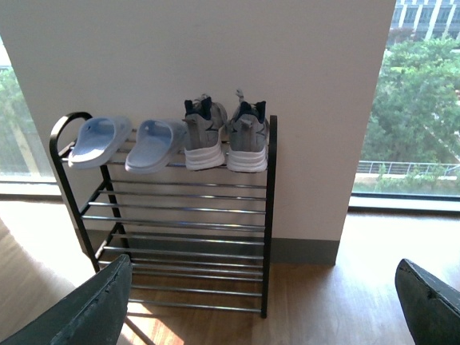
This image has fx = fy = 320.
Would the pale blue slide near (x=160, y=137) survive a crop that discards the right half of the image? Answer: yes
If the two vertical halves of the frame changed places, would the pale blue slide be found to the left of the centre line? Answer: no
